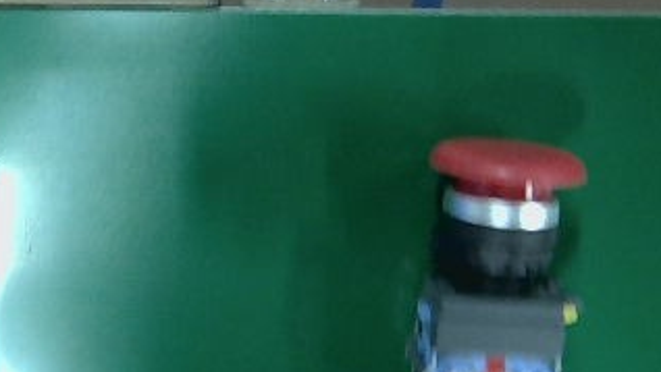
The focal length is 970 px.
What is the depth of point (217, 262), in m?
0.289
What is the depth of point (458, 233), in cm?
27.0
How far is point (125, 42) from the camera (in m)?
0.283
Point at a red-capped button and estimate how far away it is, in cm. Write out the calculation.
Location: (491, 167)
Edge pixels: (432, 164), (586, 174)
Apparent size = sqrt((586 - 432)^2 + (174 - 164)^2) = 154 px
True size: about 4.1 cm
Depth = focal length * true size / apparent size = 970 * 4.1 / 154 = 25.8 cm
